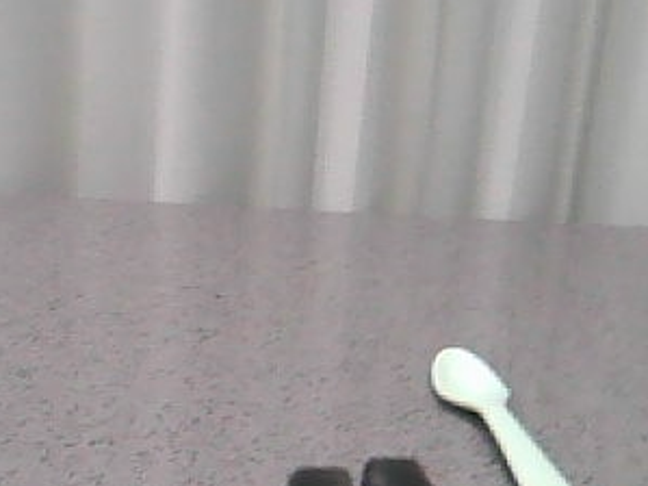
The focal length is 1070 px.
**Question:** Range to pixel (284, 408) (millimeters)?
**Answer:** 471 mm.

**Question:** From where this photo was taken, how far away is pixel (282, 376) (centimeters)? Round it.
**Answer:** 51 cm.

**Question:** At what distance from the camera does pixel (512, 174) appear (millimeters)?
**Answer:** 814 mm.

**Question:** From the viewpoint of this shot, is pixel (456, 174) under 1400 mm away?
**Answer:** Yes.

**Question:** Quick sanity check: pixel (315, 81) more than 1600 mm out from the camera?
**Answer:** No.

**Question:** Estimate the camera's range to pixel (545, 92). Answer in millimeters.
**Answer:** 806 mm.

